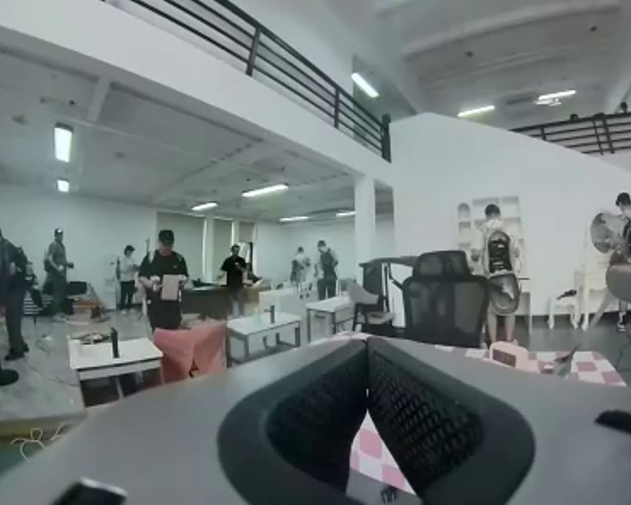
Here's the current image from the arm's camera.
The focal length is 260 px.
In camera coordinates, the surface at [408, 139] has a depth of 4.34 meters.
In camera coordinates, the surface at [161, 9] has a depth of 1.64 meters.
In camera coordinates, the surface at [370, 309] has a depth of 3.21 meters.
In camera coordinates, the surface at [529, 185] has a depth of 3.01 meters.
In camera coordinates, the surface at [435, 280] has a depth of 1.40 meters.
